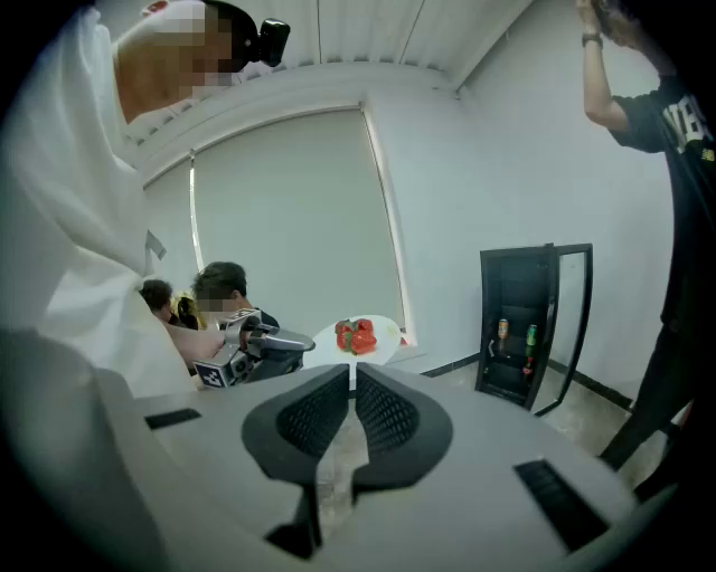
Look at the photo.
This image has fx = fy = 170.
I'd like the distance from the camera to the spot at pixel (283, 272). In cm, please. 124.4 cm
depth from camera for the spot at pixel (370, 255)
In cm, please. 130.9 cm
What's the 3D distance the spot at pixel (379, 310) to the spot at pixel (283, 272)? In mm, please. 825 mm
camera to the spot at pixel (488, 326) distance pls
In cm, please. 85.1 cm
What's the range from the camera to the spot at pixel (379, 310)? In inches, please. 53.9 in
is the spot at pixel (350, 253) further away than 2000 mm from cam nope
